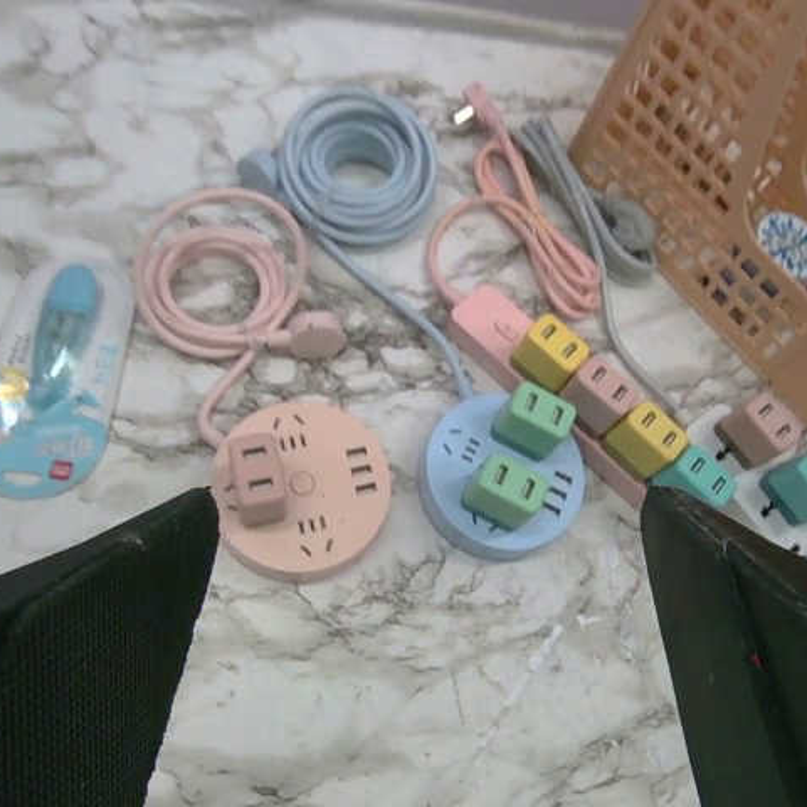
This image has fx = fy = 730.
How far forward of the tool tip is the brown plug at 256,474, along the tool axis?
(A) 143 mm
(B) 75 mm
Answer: (A)
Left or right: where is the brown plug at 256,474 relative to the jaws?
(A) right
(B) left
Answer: (B)
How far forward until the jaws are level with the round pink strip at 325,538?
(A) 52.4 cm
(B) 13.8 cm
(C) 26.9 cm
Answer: (B)
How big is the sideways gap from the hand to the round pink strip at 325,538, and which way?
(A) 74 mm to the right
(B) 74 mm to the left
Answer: (B)
